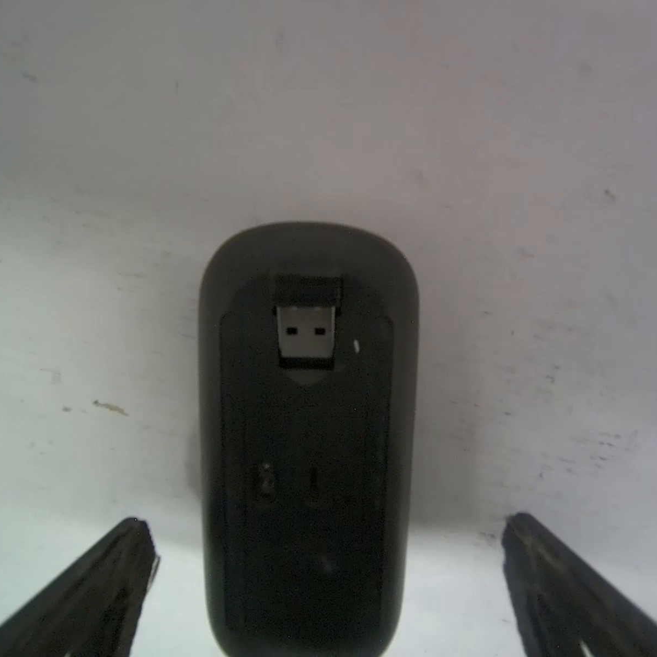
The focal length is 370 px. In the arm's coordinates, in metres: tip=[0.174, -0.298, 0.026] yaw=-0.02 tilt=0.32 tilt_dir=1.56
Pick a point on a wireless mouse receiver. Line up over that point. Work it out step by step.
Wireless mouse receiver: at (306, 335)
Spot straight below the gripper: (329, 533)
Gap right in the image ≈ -0.005 m
Gap up in the image ≈ 0.049 m
Image right, in the arm's axes = (cos(yaw), sin(yaw)) = (cos(-0.02), sin(-0.02)) = (1.000, -0.020)
Image up, in the arm's axes = (-sin(yaw), cos(yaw)) = (0.020, 1.000)
Move = gap right × image right + gap up × image up = -0.005 × (1.000, -0.020) + 0.049 × (0.020, 1.000) = (-0.004, 0.049) m
Target = tip + move = (0.174, -0.298) + (-0.004, 0.049) = (0.170, -0.249) m
Distance to move = √((-0.004)² + 0.049²) = 0.049 m
Already lined up (within 0.02 m)? 0.049 ≥ 0.02, so no
